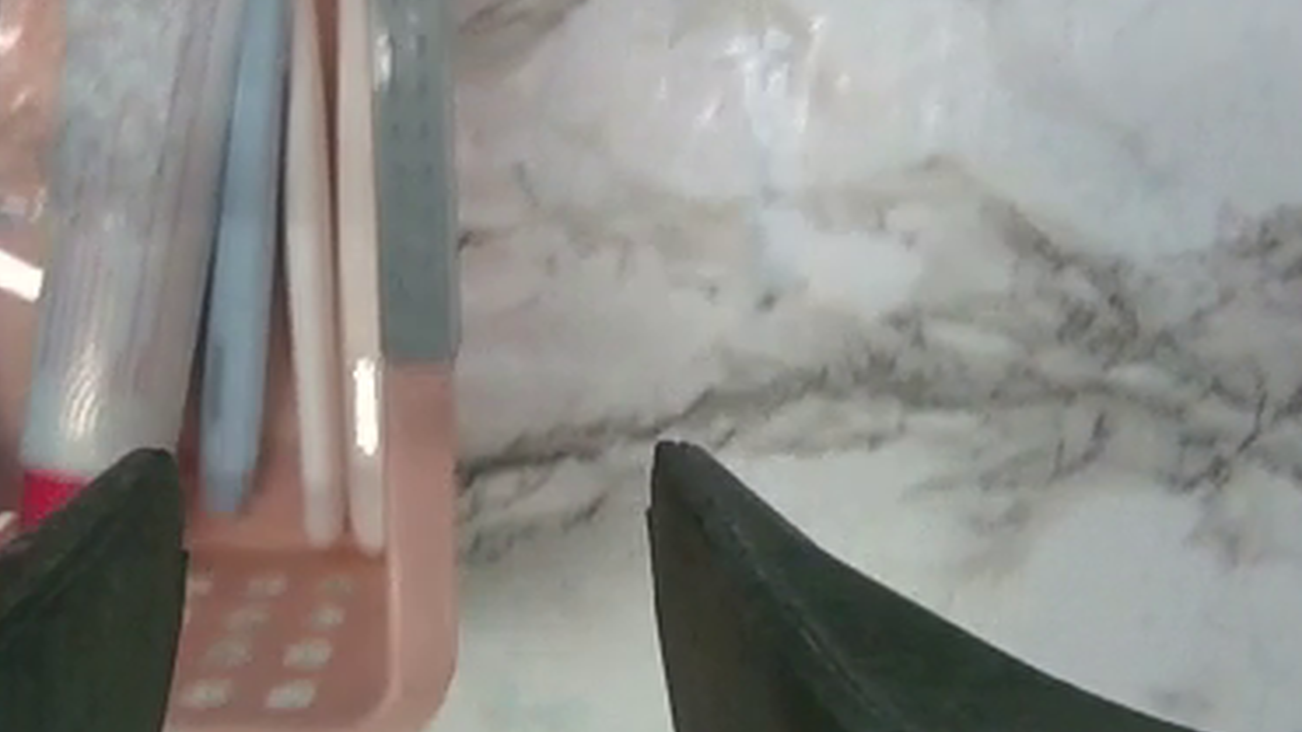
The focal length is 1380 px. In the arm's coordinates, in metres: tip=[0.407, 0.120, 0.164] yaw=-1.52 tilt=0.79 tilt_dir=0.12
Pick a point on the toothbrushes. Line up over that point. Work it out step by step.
Toothbrushes: pixel (257, 78)
Spot straight below the gripper: (464, 390)
Error right in the image ≈ -0.046 m
Error up in the image ≈ 0.054 m
Image right, in the arm's axes = (cos(yaw), sin(yaw)) = (cos(-1.52), sin(-1.52)) = (0.051, -0.999)
Image up, in the arm's axes = (-sin(yaw), cos(yaw)) = (0.999, 0.051)
Move = error right · image right + error up · image up = -0.046 · (0.051, -0.999) + 0.054 · (0.999, 0.051) = (0.052, 0.049) m
New position = tip + move = (0.407, 0.120) + (0.052, 0.049) = (0.459, 0.169) m
Distance to move = √(0.052² + 0.049²) = 0.071 m
Lined up before moving (within 0.02 m)? 0.071 ≥ 0.02, so no
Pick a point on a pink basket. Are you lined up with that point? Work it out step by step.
Pink basket: pixel (404, 113)
Spot straight below the gripper: (464, 390)
Error right in the image ≈ -0.008 m
Error up in the image ≈ 0.042 m
Image right, in the arm's axes = (cos(yaw), sin(yaw)) = (cos(-1.52), sin(-1.52)) = (0.051, -0.999)
Image up, in the arm's axes = (-sin(yaw), cos(yaw)) = (0.999, 0.051)
Move = error right · image right + error up · image up = -0.008 · (0.051, -0.999) + 0.042 · (0.999, 0.051) = (0.042, 0.010) m
New position = tip + move = (0.407, 0.120) + (0.042, 0.010) = (0.449, 0.130) m
Distance to move = √(0.042² + 0.010²) = 0.043 m
Lined up (within 0.02 m)? 0.043 ≥ 0.02, so no
